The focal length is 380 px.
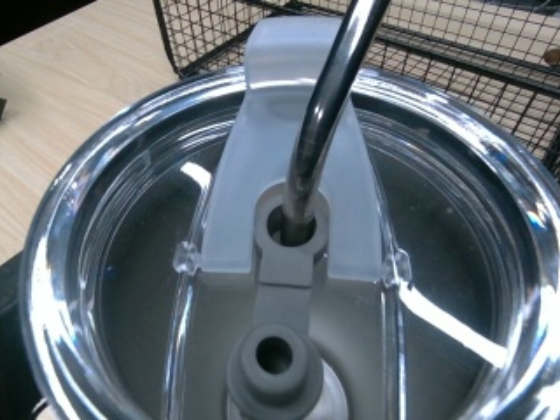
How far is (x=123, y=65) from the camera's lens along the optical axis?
1.323ft

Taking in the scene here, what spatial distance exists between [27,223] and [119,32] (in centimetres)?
29.4

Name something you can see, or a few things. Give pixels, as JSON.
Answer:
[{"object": "bent metal straw", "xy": [324, 112]}]

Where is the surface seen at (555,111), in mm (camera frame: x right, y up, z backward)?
(228, 82, -331)

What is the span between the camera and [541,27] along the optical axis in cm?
42.2

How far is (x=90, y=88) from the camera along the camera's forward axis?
378 mm

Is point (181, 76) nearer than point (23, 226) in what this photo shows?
No

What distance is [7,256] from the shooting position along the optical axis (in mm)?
250

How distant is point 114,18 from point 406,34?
361 millimetres

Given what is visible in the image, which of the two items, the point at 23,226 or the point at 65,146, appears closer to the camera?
the point at 23,226

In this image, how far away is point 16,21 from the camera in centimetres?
104.4

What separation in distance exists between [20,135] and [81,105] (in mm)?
62

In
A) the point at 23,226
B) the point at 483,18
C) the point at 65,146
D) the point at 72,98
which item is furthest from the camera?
the point at 483,18

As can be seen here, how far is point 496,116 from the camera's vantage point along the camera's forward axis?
32.9cm

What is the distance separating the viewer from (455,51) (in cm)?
39.5

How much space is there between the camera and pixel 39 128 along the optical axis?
0.34 meters

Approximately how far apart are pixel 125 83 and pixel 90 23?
16.5 centimetres

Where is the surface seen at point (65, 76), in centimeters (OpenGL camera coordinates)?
(-23.3, 14.6, -39.5)
